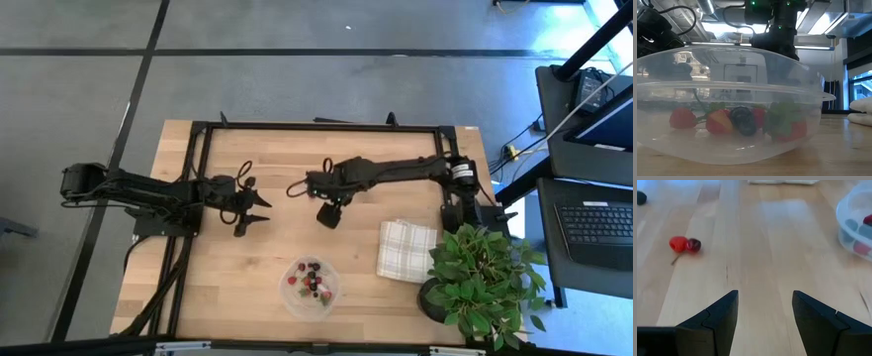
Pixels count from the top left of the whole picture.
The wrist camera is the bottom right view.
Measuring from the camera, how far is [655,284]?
0.654ft

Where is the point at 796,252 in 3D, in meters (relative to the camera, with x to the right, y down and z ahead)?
(0.063, -0.023, 0.240)

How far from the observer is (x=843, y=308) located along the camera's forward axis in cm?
18.1

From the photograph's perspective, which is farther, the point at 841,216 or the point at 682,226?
the point at 682,226

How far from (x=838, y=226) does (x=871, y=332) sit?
27.1 cm

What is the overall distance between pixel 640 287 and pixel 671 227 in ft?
0.42

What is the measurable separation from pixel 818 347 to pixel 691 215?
0.31 m

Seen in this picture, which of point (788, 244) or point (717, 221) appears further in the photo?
point (717, 221)

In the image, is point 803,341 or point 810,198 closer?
point 803,341

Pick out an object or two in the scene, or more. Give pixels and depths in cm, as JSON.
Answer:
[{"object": "tiny dark berry", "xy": [640, 197], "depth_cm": 32.1}]

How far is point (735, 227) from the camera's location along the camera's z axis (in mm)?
279

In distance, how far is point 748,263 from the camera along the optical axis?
0.23m

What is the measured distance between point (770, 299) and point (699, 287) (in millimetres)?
90

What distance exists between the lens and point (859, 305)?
0.602ft

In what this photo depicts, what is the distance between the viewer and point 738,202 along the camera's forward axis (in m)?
0.34

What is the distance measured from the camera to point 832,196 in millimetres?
354

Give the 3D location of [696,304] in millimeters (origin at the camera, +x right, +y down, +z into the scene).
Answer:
(-67, 42, 182)

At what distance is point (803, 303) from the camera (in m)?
0.09
